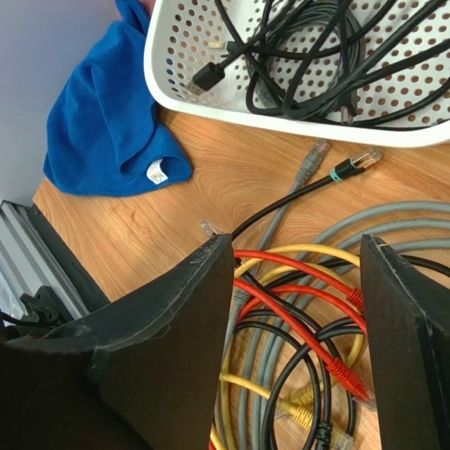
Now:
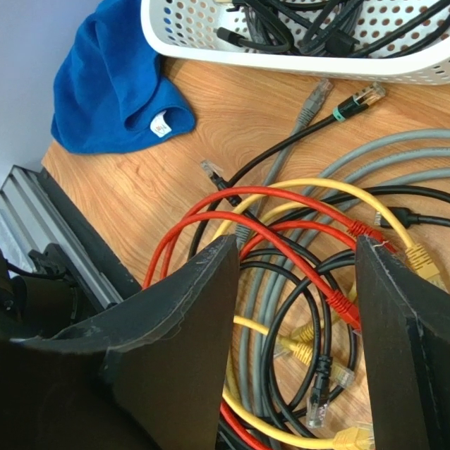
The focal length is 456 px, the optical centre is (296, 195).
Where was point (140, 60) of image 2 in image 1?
[136, 104]
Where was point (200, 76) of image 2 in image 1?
[197, 125]
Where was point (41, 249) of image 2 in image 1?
[32, 292]
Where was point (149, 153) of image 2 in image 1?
[144, 199]
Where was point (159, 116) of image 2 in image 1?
[156, 164]
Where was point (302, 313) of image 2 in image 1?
[301, 374]
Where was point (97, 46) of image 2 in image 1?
[93, 89]
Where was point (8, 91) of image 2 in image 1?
[0, 128]
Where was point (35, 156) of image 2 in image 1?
[26, 192]
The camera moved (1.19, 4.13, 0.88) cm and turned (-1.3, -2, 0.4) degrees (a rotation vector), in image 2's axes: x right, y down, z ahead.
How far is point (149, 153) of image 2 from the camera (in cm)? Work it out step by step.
In image 1: (144, 199)
Lens distortion: small
Corrected for the turn = (144, 199) rotated by (1.3, 2, -0.4) degrees = (161, 190)
Disparity in y = 190 - 153 = 37 px
Pixels from centre = 190 - 195 = -5 px
Depth = (focal length × move down - pixels from centre × move ahead) / disparity = (456 × 4.13 - (-5) × 0.88) / 37 = (1883.28 - (-4.4)) / 37 = 1887.68 / 37 = 51.0 cm
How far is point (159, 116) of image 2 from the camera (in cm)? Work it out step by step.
In image 1: (156, 164)
Lens distortion: small
Corrected for the turn = (156, 164) rotated by (1.3, 2, -0.4) degrees = (173, 155)
Disparity in y = 155 - 116 = 39 px
Pixels from centre = 155 - 195 = -40 px
Depth = (focal length × move down - pixels from centre × move ahead) / disparity = (456 × 4.13 - (-40) × 0.88) / 39 = (1883.28 - (-35.2)) / 39 = 1918.48 / 39 = 49.2 cm
